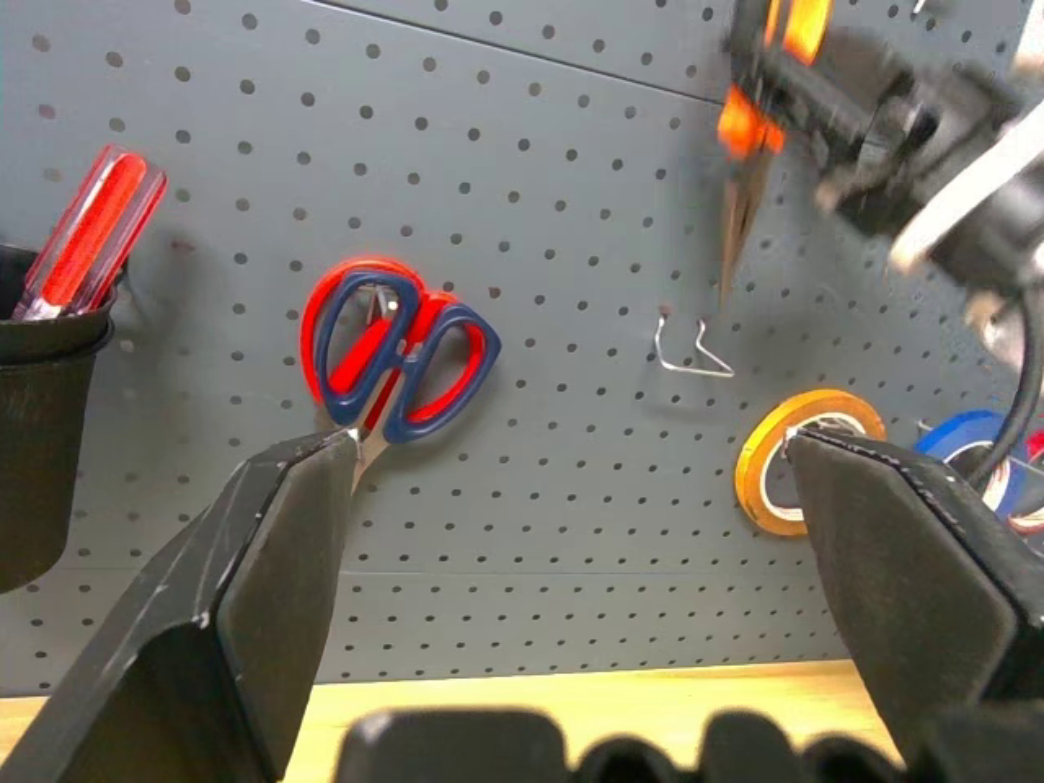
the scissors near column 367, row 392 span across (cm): 8.4
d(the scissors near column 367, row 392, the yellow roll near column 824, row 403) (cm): 27.9
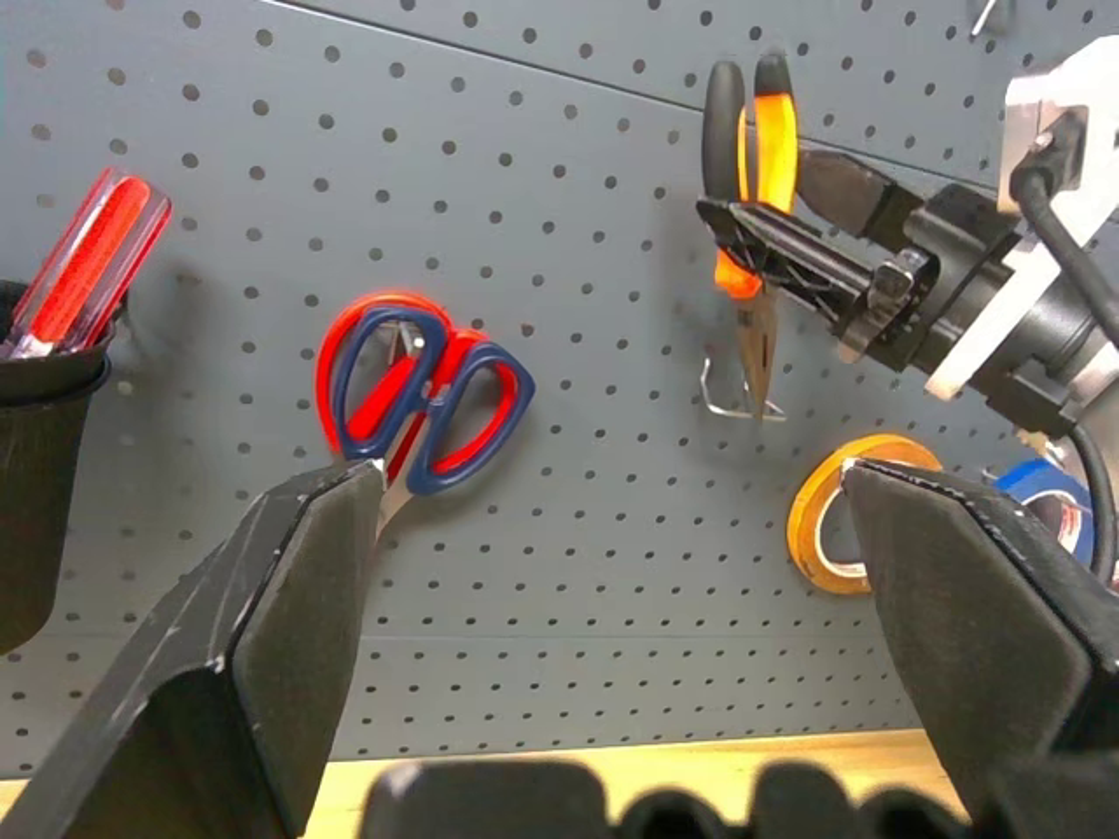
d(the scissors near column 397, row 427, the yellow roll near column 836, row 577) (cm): 28.9
